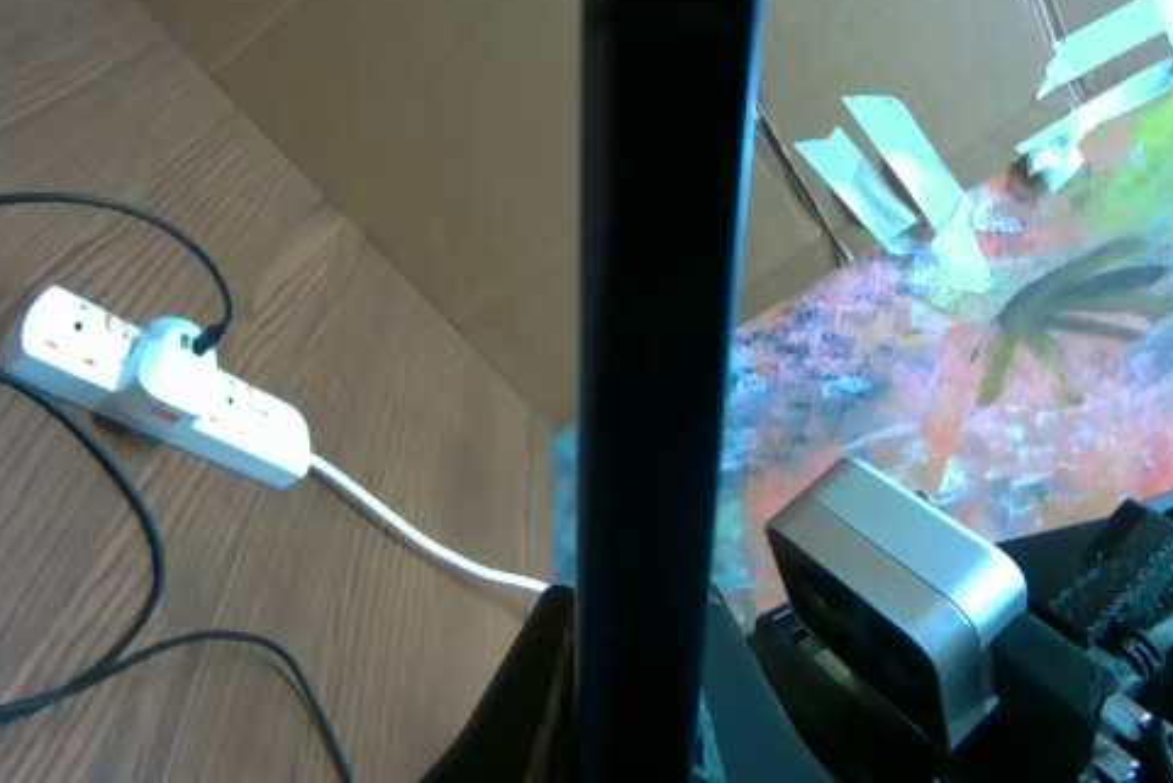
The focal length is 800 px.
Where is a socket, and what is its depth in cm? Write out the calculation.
Position in the image: (115, 367)
Opposite edges: (23, 317), (309, 437)
Size in pixels = √((309 - 23)² + (437 - 317)²) = 310 px
Physical size ≈ 20.3 cm
Distance = focal length · physical size / size in pixels = 800 · 20.3 / 310 = 52.4 cm
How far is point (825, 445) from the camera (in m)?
1.170
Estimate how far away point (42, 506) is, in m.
0.426
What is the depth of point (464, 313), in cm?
98.2
